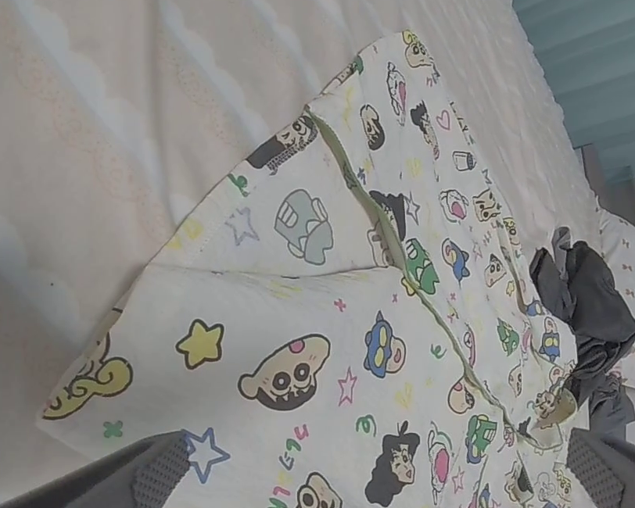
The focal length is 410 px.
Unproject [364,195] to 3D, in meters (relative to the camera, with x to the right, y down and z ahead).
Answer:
(0.033, -0.042, 0.285)

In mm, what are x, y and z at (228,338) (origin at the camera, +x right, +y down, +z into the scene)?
(-41, 39, 185)

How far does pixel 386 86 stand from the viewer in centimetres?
34.2

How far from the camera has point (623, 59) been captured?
1.15 metres

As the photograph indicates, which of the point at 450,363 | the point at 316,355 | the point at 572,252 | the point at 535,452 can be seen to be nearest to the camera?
the point at 316,355

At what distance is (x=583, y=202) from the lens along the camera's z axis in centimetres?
111.1

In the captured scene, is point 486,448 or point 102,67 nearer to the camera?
point 102,67

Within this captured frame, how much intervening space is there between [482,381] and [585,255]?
18.67 inches

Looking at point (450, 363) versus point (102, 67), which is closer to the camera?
point (102, 67)

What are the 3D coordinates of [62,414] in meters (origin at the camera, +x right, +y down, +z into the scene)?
(-0.095, 0.059, 0.134)

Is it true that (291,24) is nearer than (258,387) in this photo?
No

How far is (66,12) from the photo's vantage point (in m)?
0.16

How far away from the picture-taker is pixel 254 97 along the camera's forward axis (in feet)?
0.77

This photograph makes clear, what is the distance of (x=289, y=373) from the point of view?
0.669 feet

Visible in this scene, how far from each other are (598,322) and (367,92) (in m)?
0.55

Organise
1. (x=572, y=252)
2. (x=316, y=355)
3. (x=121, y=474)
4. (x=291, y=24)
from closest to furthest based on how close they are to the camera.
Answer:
(x=121, y=474)
(x=316, y=355)
(x=291, y=24)
(x=572, y=252)

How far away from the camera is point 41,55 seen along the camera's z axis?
149 mm

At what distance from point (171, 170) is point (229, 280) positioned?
0.06 metres

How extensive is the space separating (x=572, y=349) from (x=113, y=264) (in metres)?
0.61

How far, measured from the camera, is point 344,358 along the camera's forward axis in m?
0.24

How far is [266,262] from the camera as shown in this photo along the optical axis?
223mm

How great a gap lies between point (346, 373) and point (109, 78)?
20.2 centimetres

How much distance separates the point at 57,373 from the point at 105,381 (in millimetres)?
19
